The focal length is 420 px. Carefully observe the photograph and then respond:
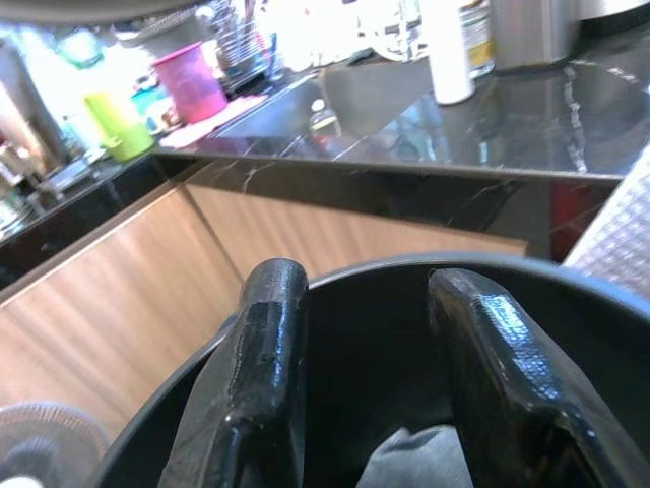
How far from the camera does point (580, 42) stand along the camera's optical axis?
24.82 inches

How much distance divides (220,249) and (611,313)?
1.072m

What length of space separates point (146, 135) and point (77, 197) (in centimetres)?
25.4

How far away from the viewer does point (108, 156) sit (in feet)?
3.708

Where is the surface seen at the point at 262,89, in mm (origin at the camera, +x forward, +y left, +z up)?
(1194, 187, 438)

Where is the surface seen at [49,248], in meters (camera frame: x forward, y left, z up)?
(0.940, 0.633, -0.014)

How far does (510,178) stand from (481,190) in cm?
4.4

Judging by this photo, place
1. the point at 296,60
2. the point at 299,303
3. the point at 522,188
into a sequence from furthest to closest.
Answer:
the point at 296,60 → the point at 522,188 → the point at 299,303

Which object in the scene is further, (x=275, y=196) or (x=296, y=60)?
(x=296, y=60)

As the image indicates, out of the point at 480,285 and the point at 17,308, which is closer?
the point at 480,285

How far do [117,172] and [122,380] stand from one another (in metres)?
0.528

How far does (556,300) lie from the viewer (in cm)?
20.6

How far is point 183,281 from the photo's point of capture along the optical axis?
3.635ft

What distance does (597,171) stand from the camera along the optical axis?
37.0 cm

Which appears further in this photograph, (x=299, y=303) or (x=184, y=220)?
(x=184, y=220)

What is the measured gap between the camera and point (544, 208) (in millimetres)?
430

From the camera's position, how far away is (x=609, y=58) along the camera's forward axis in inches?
21.80

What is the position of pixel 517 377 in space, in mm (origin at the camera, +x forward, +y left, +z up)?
(60, -28, -20)

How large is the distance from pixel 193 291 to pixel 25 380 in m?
0.411

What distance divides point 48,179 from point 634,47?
1.205 m

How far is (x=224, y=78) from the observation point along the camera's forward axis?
123.7 cm

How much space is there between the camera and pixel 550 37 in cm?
56.6

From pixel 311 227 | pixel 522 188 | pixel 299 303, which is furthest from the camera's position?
pixel 311 227
